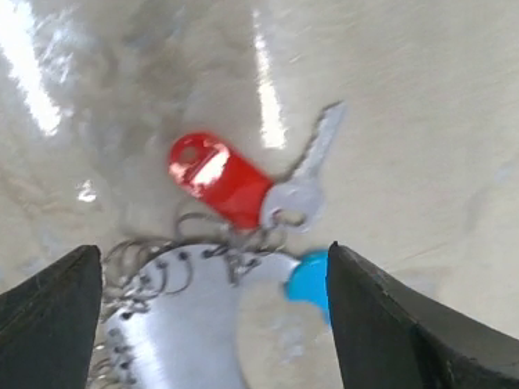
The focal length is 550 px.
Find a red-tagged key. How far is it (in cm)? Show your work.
Location: (208, 166)
Edges: (175, 145), (261, 206)
Apparent size = √((261 - 175)² + (206 - 145)²) = 105 px
Real size ≈ 4.0 cm
Distance from the camera = focal length · real size / apparent size = 550 · 4.0 / 105 = 21.0 cm
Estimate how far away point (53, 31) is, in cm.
17.0
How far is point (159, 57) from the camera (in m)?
0.177
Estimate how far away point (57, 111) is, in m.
0.182
